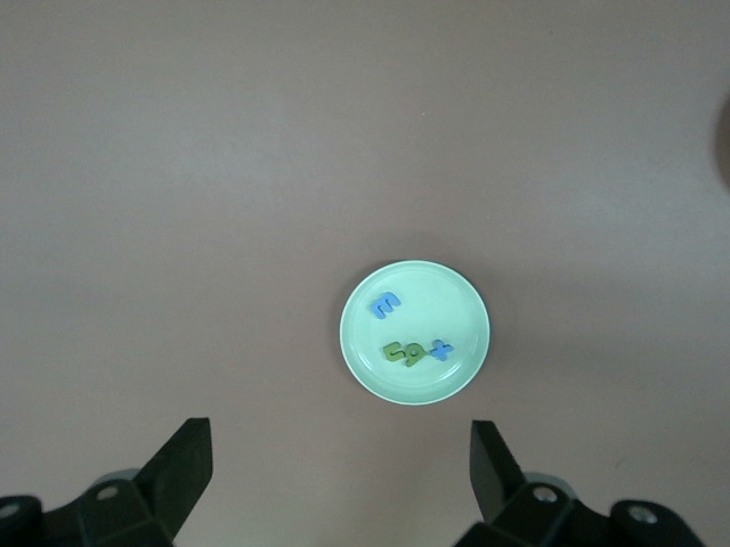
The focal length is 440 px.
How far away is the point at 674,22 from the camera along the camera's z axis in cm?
55.4

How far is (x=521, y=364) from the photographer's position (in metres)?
0.622

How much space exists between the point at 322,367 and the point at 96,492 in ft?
1.741

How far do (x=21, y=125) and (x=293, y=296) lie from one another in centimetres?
42.9

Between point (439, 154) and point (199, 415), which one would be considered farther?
point (199, 415)

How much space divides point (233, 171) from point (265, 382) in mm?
298

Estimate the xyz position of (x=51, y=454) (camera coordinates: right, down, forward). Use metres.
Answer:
(-0.476, 0.264, 0.659)

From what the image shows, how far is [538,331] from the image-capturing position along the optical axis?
615mm

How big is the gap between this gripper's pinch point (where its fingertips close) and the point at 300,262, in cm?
45.9

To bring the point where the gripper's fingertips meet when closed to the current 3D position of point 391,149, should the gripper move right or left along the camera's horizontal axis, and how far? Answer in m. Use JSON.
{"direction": "right", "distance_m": 0.041}

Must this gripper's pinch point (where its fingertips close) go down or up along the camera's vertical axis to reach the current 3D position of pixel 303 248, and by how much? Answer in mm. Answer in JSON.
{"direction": "up", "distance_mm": 102}

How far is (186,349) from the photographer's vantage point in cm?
63.0

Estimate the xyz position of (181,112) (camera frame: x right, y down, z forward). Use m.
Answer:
(-0.247, -0.220, 0.581)

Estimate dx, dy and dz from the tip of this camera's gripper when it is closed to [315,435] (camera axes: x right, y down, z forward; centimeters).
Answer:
(-6.8, 16.8, 48.1)

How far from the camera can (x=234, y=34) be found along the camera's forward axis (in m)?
0.566

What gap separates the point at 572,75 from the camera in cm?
56.5

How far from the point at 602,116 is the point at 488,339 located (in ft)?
1.070

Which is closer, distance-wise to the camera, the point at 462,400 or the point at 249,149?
the point at 249,149

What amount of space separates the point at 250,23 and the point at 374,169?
0.244 metres

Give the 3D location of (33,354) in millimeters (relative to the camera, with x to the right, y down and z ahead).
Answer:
(-486, 111, 636)

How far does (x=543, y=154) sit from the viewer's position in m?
0.580

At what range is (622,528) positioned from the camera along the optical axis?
0.093 meters

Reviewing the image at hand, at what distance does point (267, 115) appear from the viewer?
58.0cm

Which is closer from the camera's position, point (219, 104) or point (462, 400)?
point (219, 104)

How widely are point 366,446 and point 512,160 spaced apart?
17.73 inches
